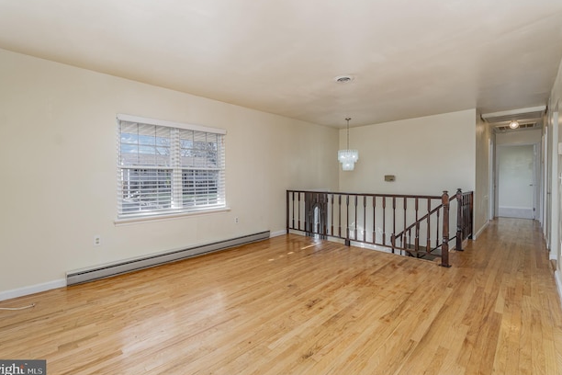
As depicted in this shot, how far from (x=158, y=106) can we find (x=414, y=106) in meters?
4.23

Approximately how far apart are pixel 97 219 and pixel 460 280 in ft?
14.2

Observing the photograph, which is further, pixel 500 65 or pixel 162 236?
pixel 162 236

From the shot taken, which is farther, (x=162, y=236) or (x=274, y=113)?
(x=274, y=113)

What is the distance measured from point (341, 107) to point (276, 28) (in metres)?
2.86

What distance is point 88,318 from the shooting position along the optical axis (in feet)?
7.89

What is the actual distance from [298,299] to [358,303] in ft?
1.87

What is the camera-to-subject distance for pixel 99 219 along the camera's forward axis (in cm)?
334

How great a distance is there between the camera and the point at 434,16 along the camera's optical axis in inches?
85.1

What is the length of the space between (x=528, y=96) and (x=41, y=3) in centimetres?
599

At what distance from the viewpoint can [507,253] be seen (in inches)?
172

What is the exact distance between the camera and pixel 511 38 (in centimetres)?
251

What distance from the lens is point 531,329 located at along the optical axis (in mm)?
2236

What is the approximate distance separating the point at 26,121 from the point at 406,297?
4.28 m

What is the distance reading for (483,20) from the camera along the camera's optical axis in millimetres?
2225

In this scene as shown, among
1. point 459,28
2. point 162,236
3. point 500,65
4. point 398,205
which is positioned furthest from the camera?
point 398,205

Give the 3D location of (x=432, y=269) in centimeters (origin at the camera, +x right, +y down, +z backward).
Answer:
(193, 105, -359)

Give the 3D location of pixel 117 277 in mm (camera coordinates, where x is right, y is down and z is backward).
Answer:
(-1996, 1087, -3348)

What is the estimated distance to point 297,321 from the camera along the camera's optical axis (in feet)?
7.72

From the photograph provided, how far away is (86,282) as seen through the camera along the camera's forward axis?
10.4 feet

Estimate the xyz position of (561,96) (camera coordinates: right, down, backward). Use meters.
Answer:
(3.05, -1.00, -3.05)

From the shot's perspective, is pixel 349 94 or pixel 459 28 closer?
pixel 459 28

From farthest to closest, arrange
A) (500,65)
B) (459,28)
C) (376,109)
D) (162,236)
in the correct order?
(376,109) > (162,236) > (500,65) > (459,28)
